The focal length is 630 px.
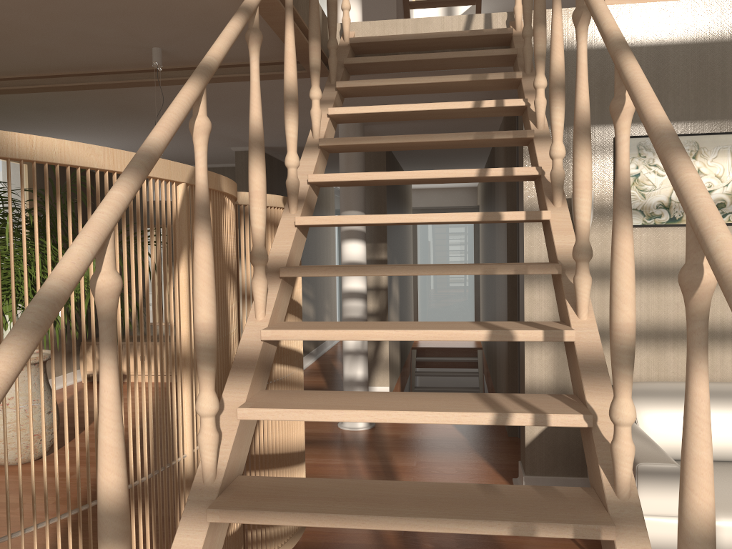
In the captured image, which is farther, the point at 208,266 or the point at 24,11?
the point at 24,11

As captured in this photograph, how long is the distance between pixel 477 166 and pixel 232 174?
2.92 m

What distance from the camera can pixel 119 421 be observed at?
3.48ft

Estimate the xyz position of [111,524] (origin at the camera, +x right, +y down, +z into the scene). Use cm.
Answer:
(-42, 41, 105)

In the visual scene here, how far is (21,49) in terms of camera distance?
10.8ft

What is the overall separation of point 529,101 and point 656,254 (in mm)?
1271

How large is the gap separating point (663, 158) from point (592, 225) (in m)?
2.57

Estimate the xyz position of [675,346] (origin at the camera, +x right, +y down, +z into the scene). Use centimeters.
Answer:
(168, 39, 344)

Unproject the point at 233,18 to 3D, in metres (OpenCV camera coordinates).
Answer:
(-0.35, -0.69, 1.70)

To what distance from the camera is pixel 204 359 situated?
4.78 feet

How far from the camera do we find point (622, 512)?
1.33m

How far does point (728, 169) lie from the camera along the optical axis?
335 centimetres

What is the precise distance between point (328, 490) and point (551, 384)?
2337mm

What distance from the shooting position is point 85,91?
388cm

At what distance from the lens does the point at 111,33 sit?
10.1ft

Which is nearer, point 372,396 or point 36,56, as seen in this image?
point 372,396

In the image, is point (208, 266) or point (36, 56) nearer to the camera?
point (208, 266)

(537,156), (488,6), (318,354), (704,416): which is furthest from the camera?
(488,6)

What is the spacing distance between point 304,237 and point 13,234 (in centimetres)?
299

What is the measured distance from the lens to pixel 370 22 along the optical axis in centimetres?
359

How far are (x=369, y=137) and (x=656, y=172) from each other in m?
1.76

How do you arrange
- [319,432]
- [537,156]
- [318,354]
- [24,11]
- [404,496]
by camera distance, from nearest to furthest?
[404,496] < [537,156] < [24,11] < [319,432] < [318,354]

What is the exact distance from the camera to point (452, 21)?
3.53 meters
